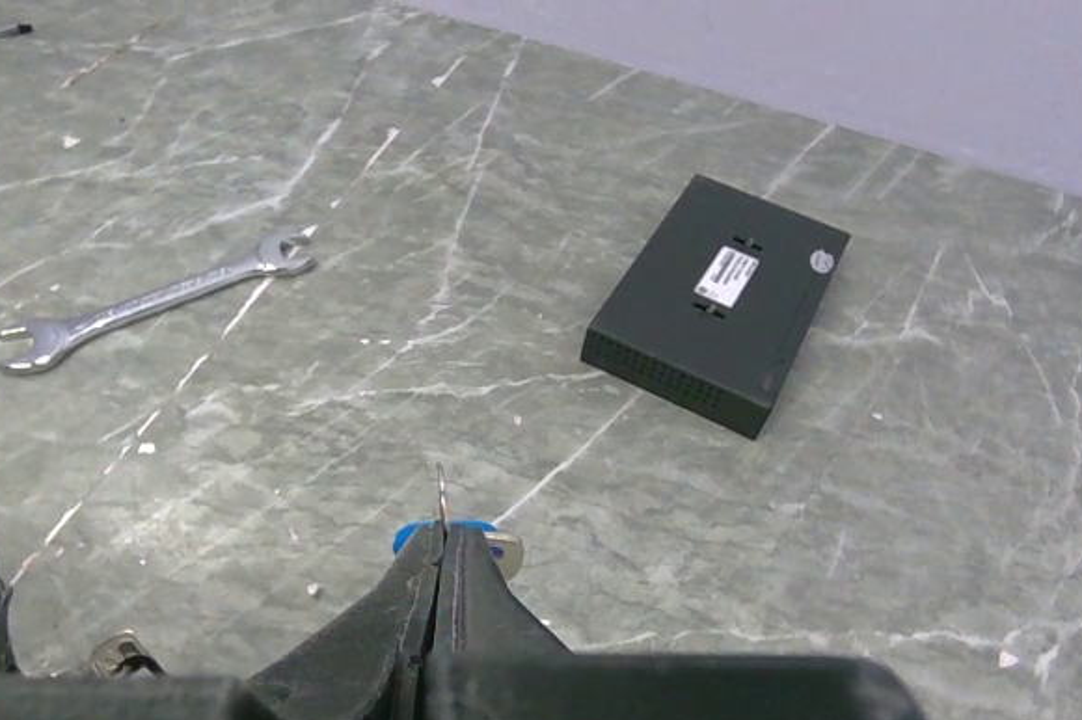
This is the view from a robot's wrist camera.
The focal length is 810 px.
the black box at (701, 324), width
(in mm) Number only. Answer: 97
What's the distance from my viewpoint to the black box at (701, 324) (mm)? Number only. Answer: 420
